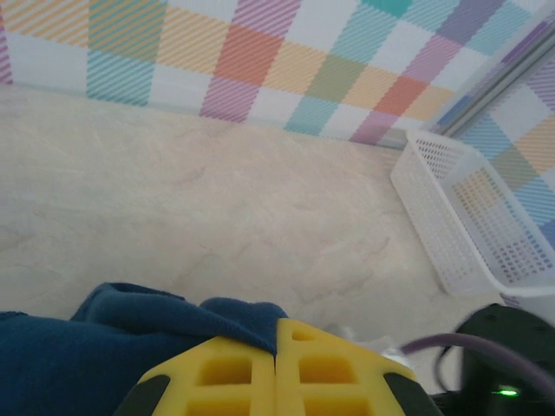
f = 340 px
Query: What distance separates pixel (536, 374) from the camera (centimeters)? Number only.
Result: 18.6
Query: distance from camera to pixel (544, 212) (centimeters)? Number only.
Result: 67.2
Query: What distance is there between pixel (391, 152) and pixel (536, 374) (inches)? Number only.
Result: 26.4
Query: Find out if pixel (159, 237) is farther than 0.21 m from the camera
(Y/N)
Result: Y
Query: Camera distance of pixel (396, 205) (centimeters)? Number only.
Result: 68.8
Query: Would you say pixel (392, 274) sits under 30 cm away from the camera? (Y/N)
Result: N
